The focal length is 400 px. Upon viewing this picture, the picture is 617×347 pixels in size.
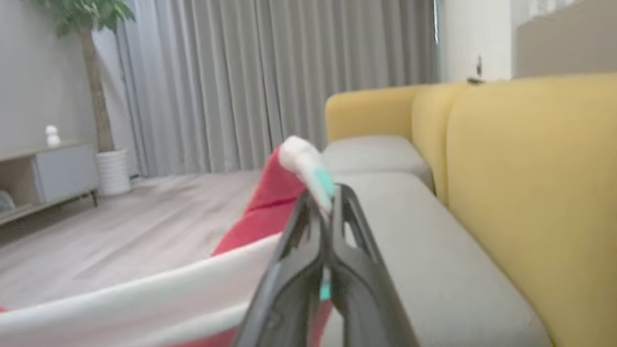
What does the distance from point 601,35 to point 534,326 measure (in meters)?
0.819

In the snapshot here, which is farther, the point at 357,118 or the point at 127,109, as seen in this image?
the point at 127,109

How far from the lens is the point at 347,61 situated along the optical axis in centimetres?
354.6

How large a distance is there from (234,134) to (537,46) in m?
2.872

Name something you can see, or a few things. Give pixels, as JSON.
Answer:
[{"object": "band", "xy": [312, 166]}]

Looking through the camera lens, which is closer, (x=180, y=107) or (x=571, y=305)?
(x=571, y=305)

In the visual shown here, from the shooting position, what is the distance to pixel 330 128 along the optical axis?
2.951 meters

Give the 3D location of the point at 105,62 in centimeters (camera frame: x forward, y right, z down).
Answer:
(355.8, -177.7, -97.2)

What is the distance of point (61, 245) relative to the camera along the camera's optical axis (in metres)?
2.199

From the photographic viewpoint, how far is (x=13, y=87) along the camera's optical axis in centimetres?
266.9

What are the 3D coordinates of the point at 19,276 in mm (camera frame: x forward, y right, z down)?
(1825, -1288, 462)

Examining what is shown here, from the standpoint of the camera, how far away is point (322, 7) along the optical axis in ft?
11.434

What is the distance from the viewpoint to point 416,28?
3.409 metres

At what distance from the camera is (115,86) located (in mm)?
3688

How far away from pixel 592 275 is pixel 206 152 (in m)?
3.657

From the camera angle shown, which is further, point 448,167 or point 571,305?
point 448,167

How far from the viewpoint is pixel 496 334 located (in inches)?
22.29

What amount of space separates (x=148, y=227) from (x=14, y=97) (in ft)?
4.368
